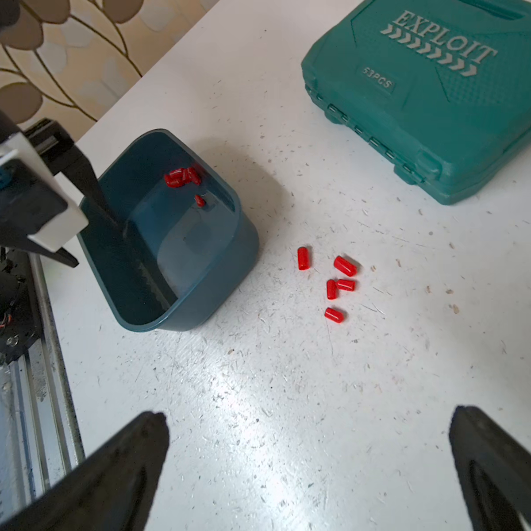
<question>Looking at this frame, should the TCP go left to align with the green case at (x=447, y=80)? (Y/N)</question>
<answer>N</answer>
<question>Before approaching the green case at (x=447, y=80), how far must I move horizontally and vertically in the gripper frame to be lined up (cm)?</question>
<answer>right: 12.8 centimetres; up: 10.4 centimetres</answer>
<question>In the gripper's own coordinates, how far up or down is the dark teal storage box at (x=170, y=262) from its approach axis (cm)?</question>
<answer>down: 8.3 centimetres</answer>
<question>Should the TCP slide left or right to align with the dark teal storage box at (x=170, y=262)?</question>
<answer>left</answer>
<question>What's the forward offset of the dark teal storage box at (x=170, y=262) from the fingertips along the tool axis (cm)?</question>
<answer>27.3 centimetres</answer>
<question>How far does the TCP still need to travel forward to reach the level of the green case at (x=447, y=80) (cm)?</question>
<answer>24.4 centimetres</answer>
